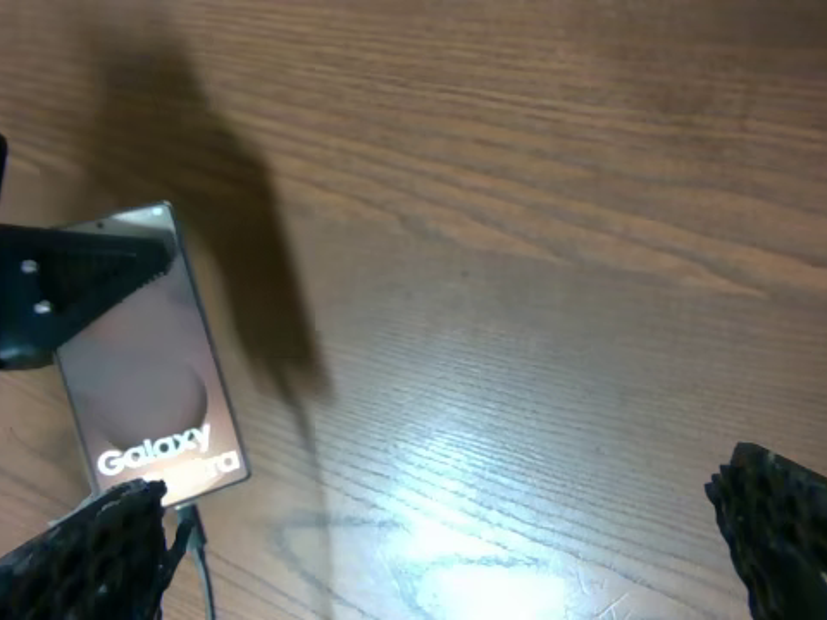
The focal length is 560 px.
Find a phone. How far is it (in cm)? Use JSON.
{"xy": [136, 362], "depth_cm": 30.2}
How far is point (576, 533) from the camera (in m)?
0.326
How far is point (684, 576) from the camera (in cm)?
31.0
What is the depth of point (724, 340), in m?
0.298
